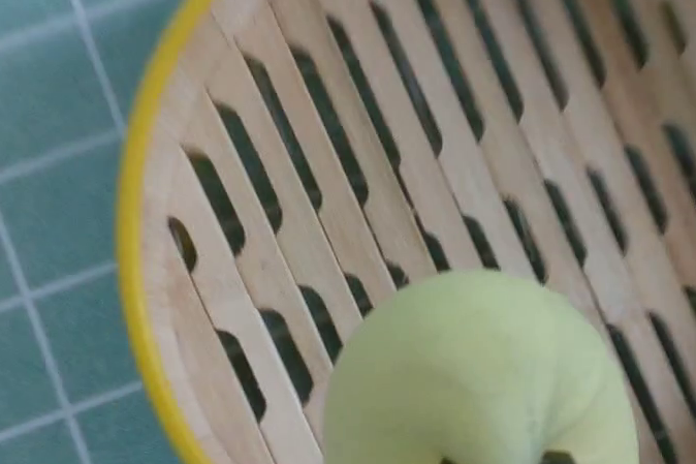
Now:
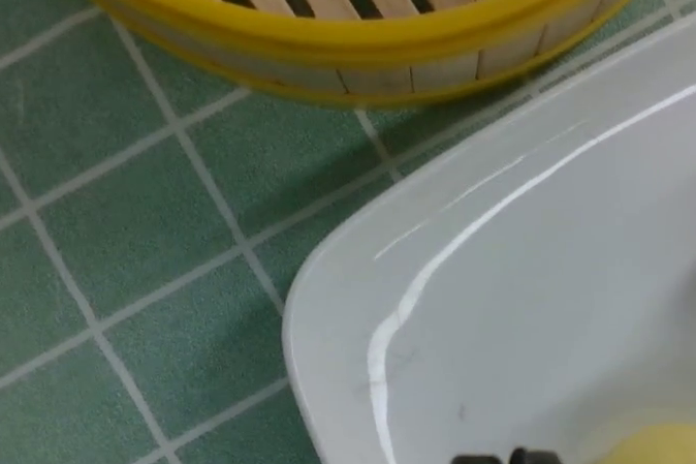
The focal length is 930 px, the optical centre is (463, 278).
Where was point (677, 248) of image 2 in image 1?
out of view
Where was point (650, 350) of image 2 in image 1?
out of view
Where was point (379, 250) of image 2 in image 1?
out of view
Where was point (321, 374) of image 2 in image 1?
out of view
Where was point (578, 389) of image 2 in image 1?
out of view
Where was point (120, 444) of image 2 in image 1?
out of view
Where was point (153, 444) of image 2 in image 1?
out of view
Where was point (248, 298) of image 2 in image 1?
out of view
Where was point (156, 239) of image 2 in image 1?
out of view
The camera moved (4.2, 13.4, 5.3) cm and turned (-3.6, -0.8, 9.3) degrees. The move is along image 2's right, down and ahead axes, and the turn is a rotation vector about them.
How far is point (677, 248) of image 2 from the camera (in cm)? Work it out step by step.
In image 1: out of view, so can't triangulate
Estimated depth ≈ 26.6 cm
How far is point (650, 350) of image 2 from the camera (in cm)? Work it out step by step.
In image 1: out of view, so can't triangulate
Estimated depth ≈ 26.5 cm
